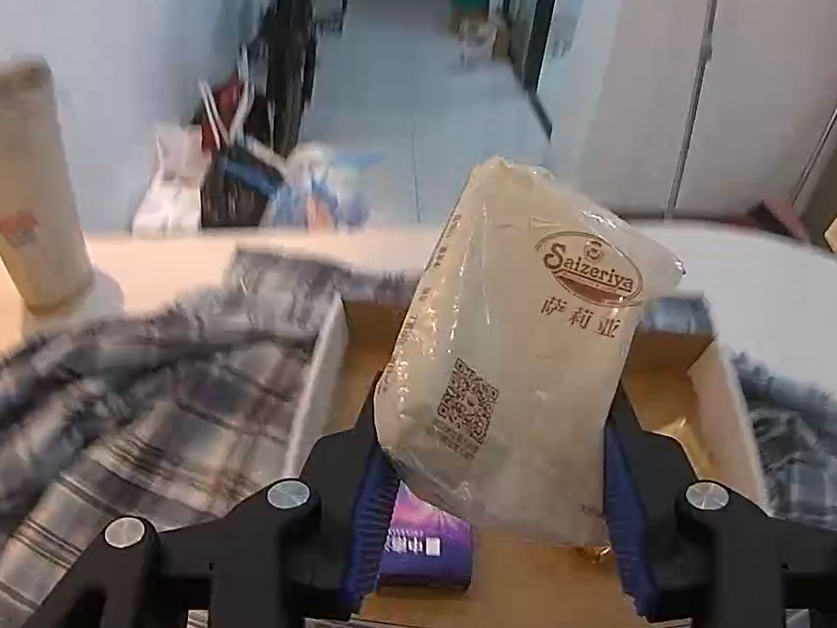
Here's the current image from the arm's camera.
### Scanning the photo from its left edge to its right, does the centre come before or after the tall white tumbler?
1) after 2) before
1) after

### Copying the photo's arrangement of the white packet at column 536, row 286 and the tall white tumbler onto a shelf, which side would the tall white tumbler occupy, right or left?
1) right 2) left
2) left

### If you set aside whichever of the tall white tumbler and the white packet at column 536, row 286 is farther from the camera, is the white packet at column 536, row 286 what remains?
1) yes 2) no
1) yes

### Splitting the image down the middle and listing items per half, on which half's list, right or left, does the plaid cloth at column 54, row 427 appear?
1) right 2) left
2) left

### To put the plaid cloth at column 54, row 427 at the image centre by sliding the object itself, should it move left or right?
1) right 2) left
1) right

